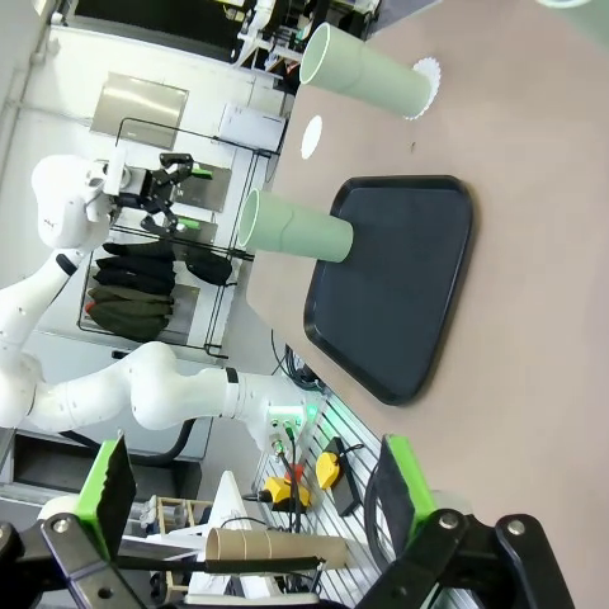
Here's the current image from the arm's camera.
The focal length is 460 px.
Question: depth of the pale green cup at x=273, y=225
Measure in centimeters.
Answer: 62

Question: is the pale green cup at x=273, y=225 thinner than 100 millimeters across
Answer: yep

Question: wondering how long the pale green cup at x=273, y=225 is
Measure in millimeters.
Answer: 168

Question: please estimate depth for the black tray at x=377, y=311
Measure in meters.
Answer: 0.58

